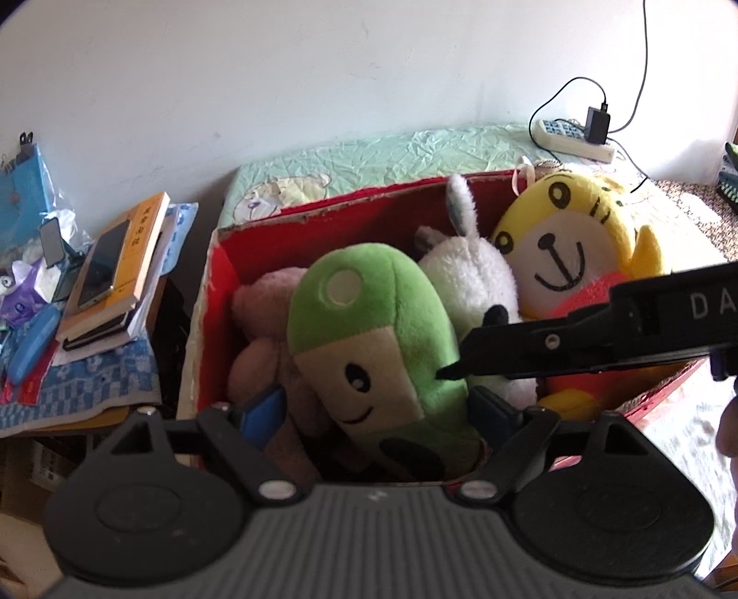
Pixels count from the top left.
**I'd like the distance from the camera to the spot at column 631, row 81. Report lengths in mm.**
541 mm.

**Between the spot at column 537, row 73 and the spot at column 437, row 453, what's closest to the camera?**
The spot at column 437, row 453.

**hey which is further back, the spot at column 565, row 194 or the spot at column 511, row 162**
The spot at column 511, row 162.

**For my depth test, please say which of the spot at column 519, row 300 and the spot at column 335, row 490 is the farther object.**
The spot at column 519, row 300.

